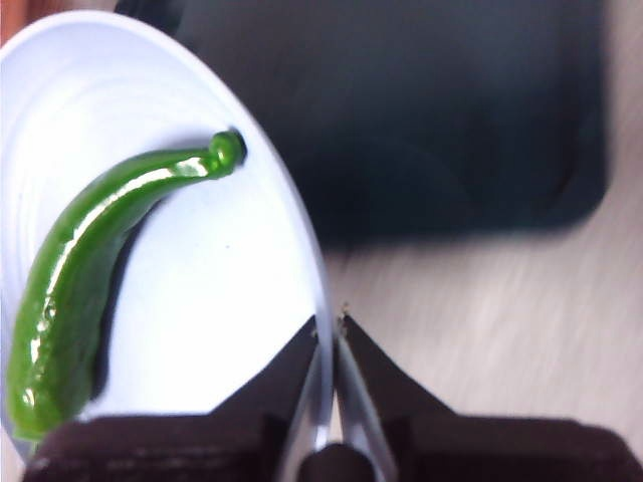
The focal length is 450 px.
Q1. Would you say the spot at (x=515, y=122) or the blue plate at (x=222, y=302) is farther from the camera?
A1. the spot at (x=515, y=122)

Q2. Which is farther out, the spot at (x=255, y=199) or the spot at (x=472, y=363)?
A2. the spot at (x=472, y=363)

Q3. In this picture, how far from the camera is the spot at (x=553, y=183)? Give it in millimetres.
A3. 178 millimetres

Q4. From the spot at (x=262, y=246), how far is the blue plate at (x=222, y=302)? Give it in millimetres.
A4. 29 millimetres

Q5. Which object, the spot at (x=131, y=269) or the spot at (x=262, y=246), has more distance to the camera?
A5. the spot at (x=131, y=269)

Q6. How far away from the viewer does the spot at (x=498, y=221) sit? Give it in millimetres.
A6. 187 millimetres

